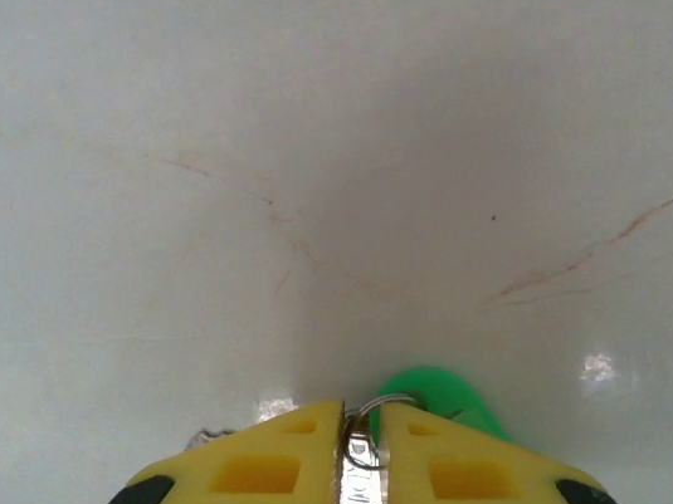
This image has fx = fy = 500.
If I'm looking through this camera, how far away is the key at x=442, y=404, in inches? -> 3.7
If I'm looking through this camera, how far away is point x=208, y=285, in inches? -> 3.9
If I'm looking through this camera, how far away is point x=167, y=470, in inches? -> 2.6
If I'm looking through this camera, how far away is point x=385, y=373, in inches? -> 3.7
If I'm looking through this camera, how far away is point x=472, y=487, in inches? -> 2.8
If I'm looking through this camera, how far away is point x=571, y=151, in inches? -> 3.1
